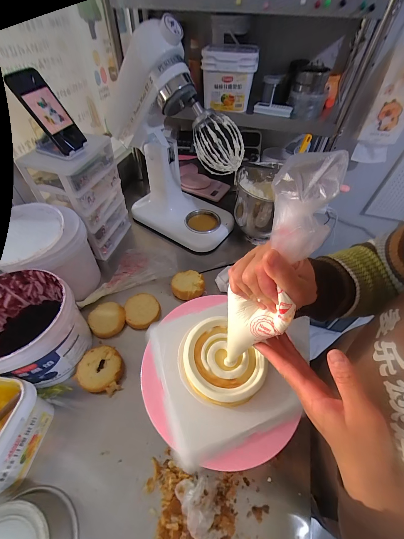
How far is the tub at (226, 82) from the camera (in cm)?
73.0
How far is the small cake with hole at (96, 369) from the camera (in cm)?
51.5
